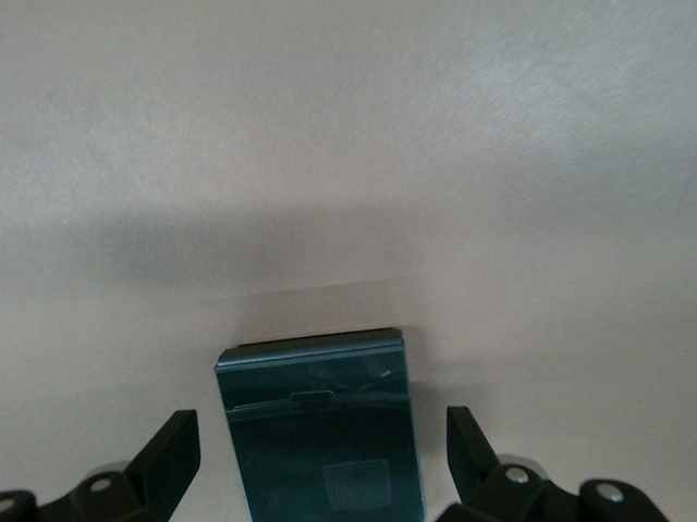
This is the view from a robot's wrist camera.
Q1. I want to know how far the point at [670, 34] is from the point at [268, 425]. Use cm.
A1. 19.0cm.

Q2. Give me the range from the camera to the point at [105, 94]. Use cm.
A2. 15.0cm.

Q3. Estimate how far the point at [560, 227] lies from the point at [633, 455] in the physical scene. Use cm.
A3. 10.1cm.

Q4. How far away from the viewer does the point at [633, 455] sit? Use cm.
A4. 17.0cm.

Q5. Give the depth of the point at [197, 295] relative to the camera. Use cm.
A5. 16.5cm.

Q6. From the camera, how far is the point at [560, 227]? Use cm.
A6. 15.2cm.

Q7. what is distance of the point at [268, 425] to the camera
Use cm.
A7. 15.0cm.

